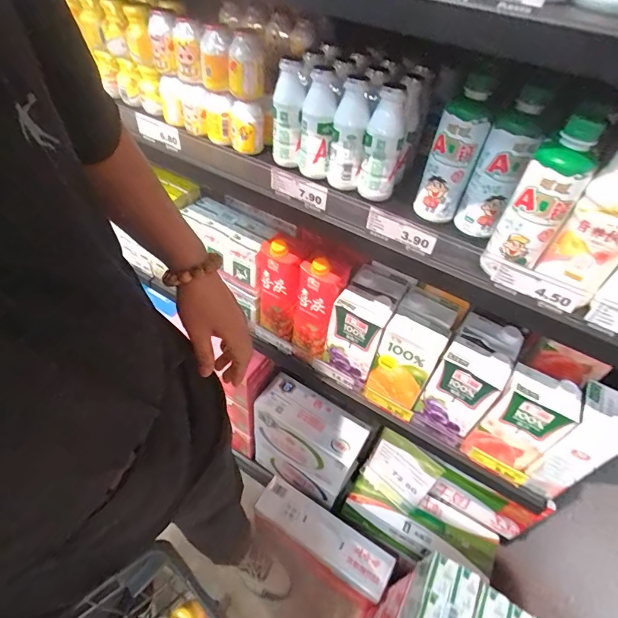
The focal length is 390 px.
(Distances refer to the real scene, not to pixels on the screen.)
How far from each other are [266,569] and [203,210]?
913 mm

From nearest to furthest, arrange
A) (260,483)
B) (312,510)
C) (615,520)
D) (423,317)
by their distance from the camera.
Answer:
1. (423,317)
2. (615,520)
3. (312,510)
4. (260,483)

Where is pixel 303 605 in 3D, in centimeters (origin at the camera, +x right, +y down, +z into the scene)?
(-1.5, 80.6, 106.5)

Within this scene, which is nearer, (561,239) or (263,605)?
(561,239)

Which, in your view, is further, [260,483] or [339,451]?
[260,483]

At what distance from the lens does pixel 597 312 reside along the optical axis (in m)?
0.413

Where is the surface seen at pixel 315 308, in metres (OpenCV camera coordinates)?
(0.012, -0.002, 0.674)

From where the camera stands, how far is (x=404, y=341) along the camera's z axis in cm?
60.9

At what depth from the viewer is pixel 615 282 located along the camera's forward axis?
15.47 inches

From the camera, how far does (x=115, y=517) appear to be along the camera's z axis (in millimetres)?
359

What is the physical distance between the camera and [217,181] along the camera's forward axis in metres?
0.614

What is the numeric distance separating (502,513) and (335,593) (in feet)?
1.702

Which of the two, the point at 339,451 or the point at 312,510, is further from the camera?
the point at 312,510

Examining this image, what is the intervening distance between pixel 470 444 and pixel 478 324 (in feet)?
0.661

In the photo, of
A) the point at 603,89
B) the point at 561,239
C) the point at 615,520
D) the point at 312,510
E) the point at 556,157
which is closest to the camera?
the point at 603,89

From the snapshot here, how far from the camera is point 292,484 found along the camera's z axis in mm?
1072

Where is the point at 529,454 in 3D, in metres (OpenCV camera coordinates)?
(0.337, 0.222, 0.598)

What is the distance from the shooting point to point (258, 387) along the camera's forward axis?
98.3cm

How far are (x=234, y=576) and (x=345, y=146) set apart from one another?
3.559 feet

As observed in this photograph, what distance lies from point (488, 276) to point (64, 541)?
1.584 feet

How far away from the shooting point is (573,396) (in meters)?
0.539

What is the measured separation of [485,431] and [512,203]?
0.376 metres

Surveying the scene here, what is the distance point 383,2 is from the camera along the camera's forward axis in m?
0.422
